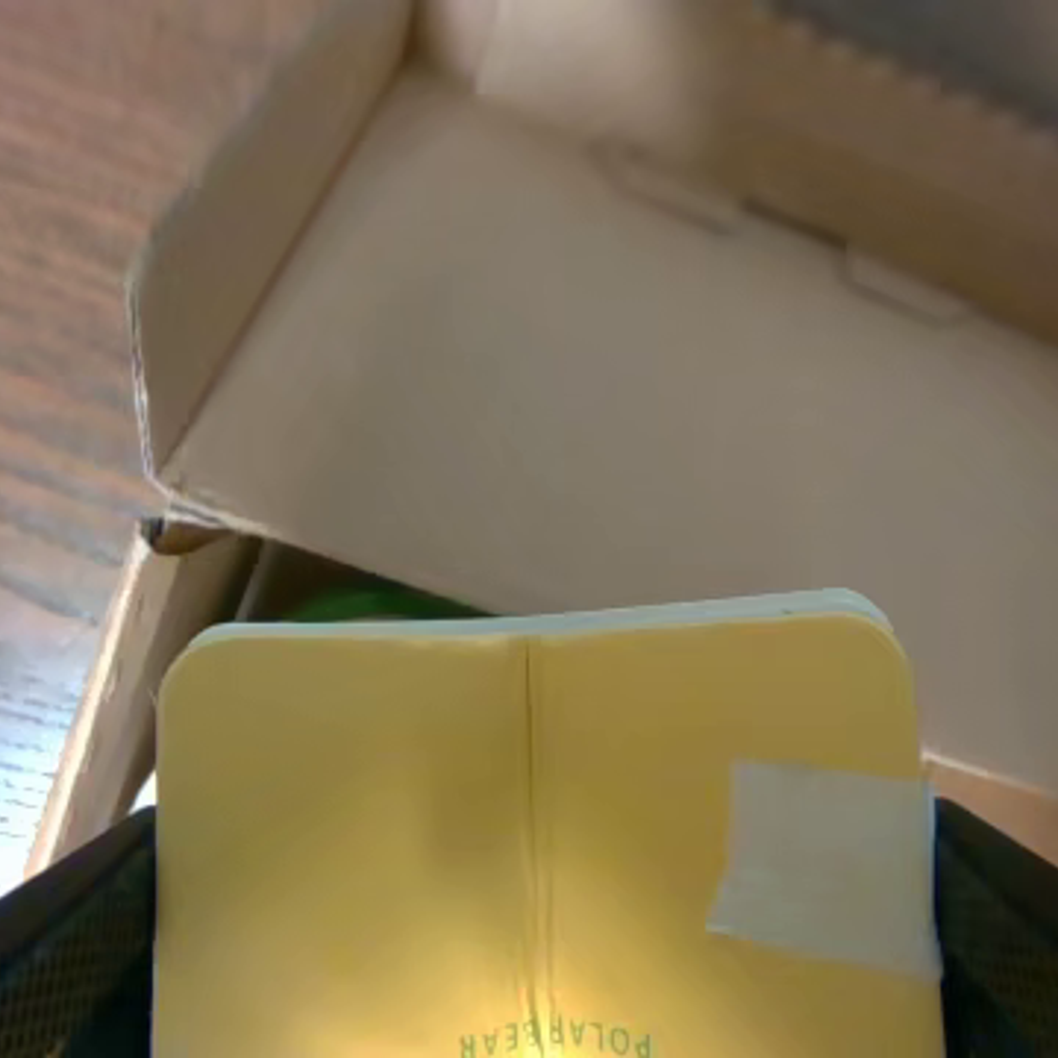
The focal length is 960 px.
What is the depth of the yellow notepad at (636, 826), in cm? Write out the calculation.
Real size ≈ 6.3 cm
Edge pixels: (159, 834), (926, 822)
Apparent size = √((926 - 159)² + (834 - 822)²) = 767 px
Distance from the camera = focal length · real size / apparent size = 960 · 6.3 / 767 = 7.9 cm
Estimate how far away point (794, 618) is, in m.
0.080
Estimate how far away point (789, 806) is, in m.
0.079
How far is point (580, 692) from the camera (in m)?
0.080
